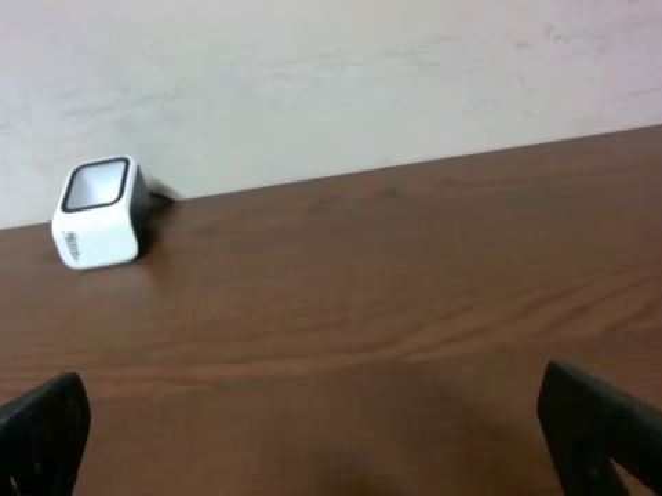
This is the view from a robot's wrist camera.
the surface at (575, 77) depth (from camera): 21.8 inches.
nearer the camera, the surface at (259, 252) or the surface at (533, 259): The surface at (533, 259).
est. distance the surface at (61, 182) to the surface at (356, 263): 17.0 inches.
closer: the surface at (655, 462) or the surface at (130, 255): The surface at (655, 462).
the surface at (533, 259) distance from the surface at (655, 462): 14.0 inches.
